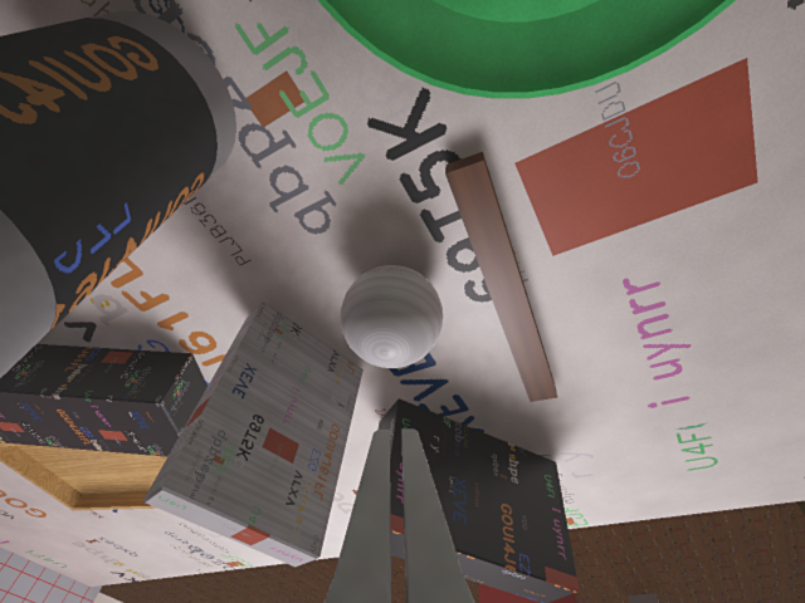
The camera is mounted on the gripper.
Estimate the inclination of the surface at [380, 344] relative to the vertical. 79°
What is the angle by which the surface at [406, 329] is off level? 36°
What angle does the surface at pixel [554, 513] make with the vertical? 0°
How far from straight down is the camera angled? 40°
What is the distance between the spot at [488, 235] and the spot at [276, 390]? 3.9 inches
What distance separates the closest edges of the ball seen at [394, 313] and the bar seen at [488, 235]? 0.7 inches
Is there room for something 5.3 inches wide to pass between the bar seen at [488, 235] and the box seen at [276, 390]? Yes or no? no
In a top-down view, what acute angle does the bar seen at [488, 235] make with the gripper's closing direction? 67°
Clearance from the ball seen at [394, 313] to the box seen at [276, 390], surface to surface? 1.2 inches
